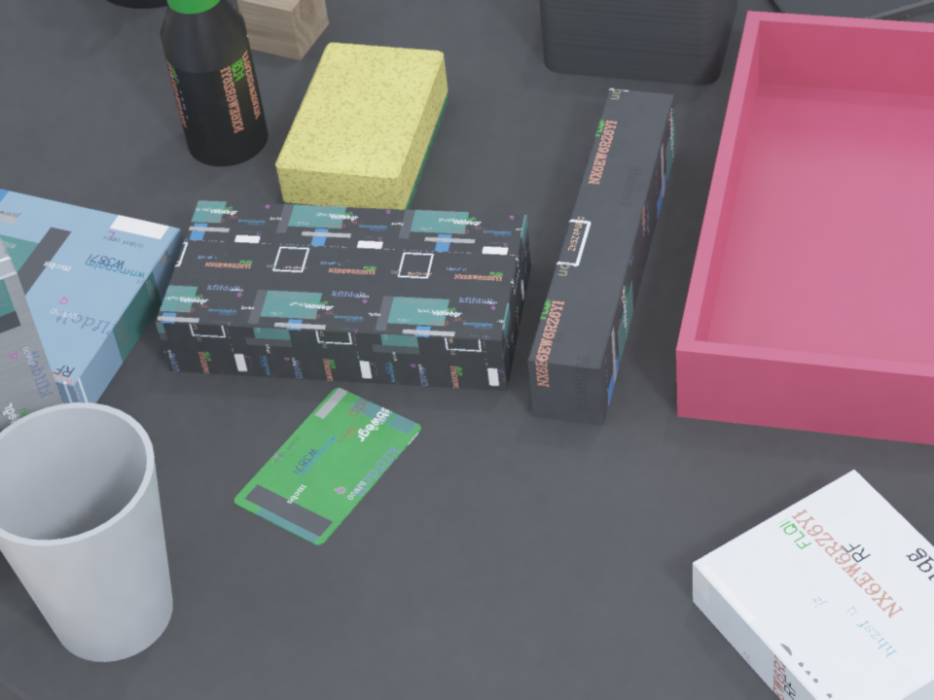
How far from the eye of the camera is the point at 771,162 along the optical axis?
111.7 centimetres

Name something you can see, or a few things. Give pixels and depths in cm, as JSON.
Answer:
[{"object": "sponge", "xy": [364, 127], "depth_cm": 111.8}]

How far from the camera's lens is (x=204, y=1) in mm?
1088

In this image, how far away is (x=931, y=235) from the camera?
1.068 meters

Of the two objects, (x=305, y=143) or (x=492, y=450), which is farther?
(x=305, y=143)

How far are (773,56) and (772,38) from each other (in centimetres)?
1.3

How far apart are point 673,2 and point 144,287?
0.331 meters

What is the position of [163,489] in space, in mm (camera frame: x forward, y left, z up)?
(1001, 148, -68)

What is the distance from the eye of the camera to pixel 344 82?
3.759 ft

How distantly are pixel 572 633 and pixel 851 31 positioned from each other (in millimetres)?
398

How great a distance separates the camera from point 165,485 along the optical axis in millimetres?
1003

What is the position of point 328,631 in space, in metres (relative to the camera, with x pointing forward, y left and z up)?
(0.935, 0.063, -0.129)

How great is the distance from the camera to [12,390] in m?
0.920

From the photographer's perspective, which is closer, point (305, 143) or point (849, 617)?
point (849, 617)

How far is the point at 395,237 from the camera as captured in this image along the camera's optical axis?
3.451ft

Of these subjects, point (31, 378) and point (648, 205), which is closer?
point (31, 378)

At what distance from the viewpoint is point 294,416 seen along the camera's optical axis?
3.366ft

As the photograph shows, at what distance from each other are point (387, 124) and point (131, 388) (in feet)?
0.670
